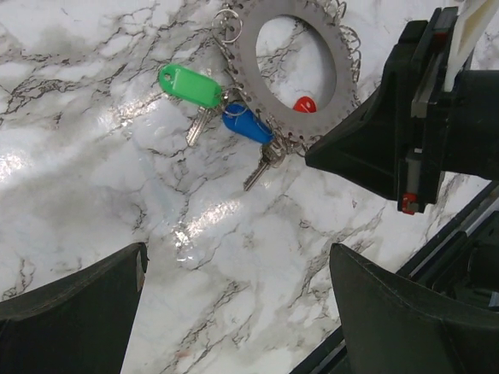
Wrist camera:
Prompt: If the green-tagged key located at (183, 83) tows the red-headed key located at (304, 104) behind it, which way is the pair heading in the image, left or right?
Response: Left

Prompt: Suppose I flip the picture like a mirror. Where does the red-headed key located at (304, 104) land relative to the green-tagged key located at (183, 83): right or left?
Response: Left

